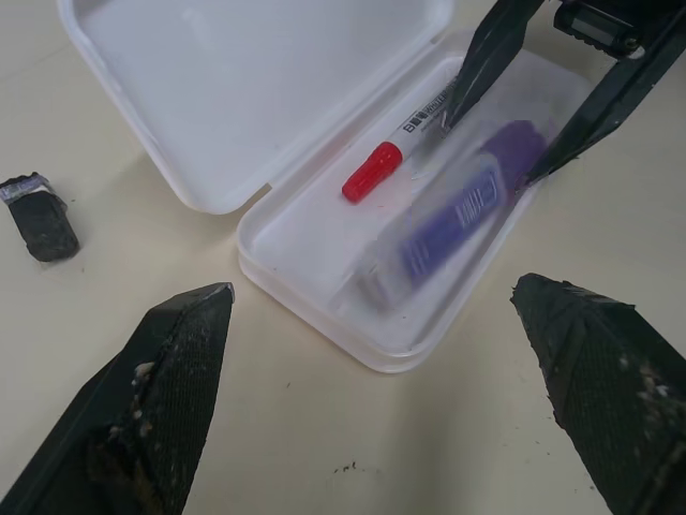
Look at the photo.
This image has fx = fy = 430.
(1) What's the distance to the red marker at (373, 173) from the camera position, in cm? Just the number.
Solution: 19.2
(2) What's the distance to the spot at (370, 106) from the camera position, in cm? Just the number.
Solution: 21.5
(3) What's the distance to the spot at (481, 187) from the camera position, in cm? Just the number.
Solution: 17.9
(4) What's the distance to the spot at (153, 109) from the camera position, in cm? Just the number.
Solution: 14.0
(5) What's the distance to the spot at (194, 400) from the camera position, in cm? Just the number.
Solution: 7.5
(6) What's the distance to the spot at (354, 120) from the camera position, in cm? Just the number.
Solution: 20.9
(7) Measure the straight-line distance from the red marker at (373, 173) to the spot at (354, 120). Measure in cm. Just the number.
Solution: 3.5
